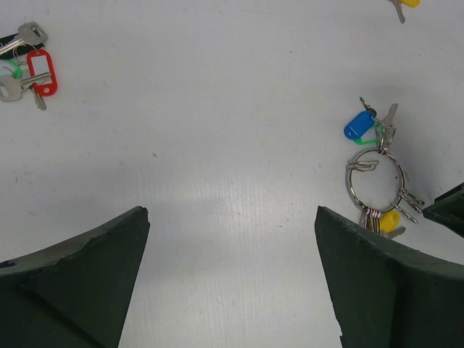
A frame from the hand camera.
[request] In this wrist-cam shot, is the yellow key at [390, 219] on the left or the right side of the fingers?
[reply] Right.
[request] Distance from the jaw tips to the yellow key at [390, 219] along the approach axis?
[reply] Approx. 108 mm.
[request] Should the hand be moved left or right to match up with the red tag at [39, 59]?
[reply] Left.
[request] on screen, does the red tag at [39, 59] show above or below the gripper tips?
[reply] Above.
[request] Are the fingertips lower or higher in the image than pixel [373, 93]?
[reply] Lower.
